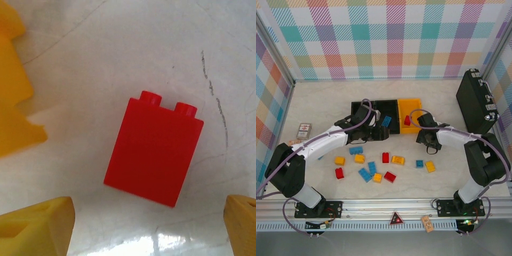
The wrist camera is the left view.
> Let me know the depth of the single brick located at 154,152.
Depth: 9 centimetres.
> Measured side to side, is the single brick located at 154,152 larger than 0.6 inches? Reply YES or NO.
YES
